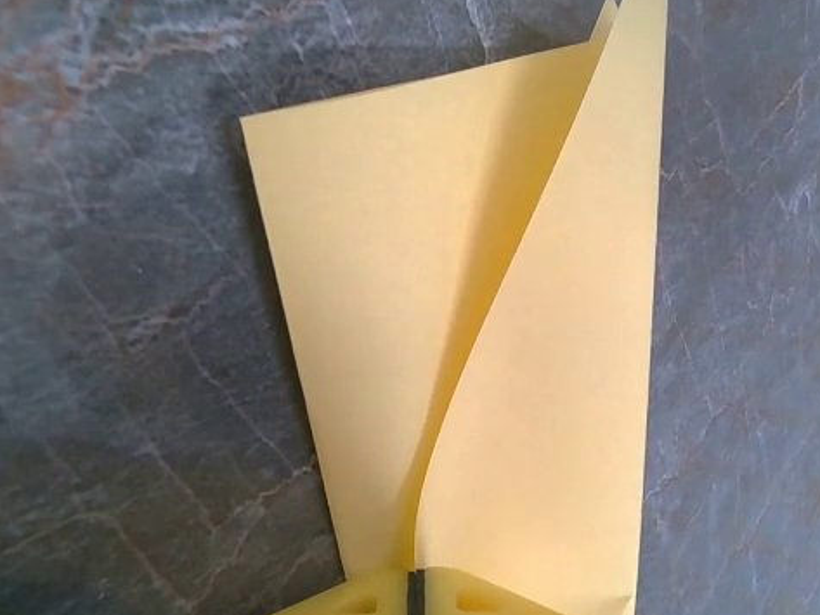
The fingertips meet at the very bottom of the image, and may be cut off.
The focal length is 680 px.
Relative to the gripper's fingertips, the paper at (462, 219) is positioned 0.6 cm right, 4.8 cm up and 2.1 cm forward.
